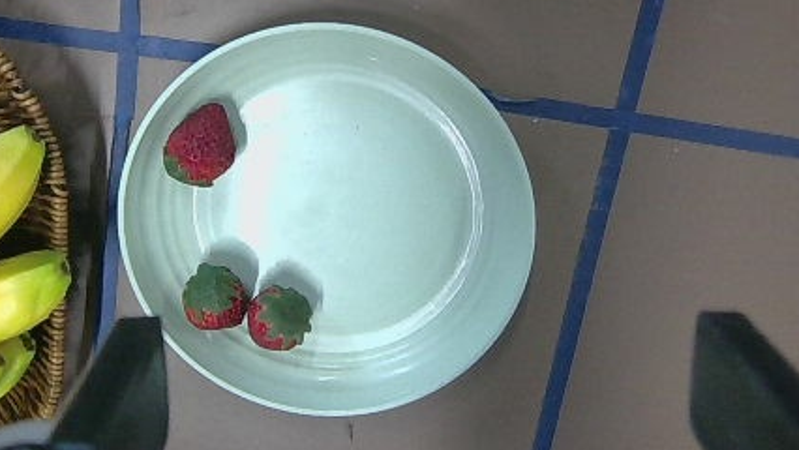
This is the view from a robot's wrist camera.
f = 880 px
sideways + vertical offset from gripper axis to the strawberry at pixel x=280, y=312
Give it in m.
0.057 m left; 0.107 m down
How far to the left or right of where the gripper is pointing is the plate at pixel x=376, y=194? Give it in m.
0.012 m left
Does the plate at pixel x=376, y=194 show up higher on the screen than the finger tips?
yes
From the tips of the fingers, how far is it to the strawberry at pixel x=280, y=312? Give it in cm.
27.2 cm
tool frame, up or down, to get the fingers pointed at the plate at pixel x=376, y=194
down
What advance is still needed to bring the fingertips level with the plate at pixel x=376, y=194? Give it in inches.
10.3 in
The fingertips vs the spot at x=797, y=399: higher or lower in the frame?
higher
